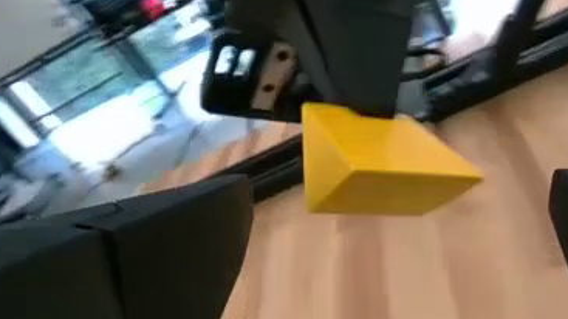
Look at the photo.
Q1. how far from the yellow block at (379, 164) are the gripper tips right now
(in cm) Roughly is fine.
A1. 1

